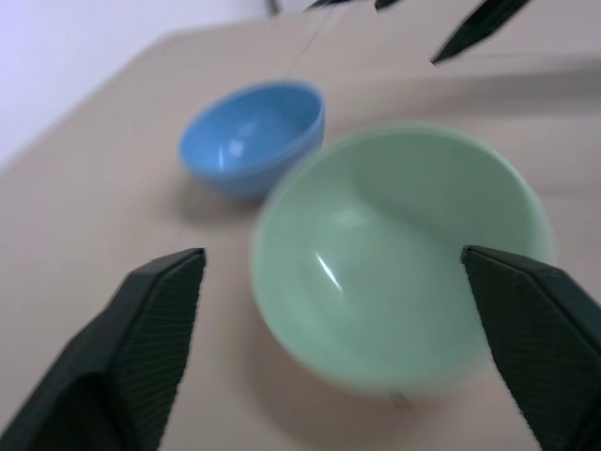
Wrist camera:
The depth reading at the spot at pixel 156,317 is 69 mm.
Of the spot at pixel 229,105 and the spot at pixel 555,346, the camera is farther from the spot at pixel 229,105.
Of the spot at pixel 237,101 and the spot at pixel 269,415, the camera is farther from the spot at pixel 237,101.
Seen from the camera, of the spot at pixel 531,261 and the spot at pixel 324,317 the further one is the spot at pixel 324,317.
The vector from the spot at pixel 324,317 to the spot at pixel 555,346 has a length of 149 mm.
